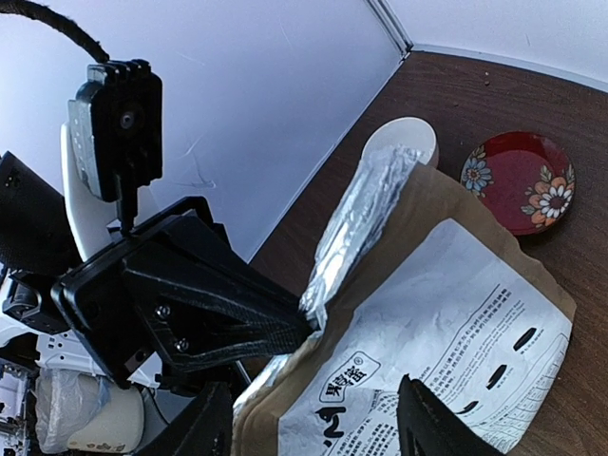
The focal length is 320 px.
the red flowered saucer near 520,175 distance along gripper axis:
29 centimeters
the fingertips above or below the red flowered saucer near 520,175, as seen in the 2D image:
Below
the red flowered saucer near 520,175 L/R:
Right
